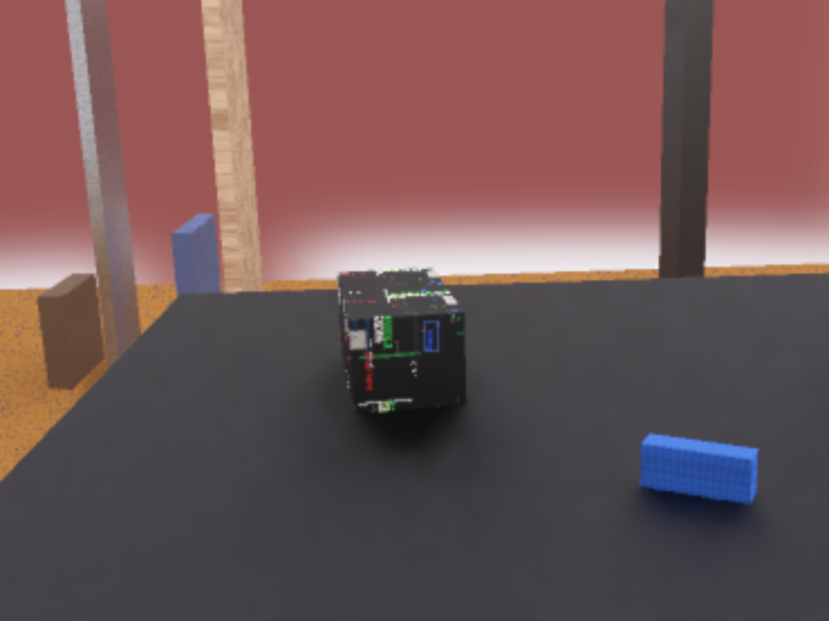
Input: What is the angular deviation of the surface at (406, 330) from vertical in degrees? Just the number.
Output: 0
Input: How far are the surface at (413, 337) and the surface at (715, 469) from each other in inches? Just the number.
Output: 9
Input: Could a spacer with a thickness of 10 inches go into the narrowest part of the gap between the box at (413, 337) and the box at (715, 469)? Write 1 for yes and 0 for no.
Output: 0
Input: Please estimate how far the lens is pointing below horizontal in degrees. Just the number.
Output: 14
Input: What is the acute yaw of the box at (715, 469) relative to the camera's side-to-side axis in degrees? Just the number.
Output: 29
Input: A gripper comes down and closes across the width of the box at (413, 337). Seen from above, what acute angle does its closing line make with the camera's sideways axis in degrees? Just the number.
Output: 7
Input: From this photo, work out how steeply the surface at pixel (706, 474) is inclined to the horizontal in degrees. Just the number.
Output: 90
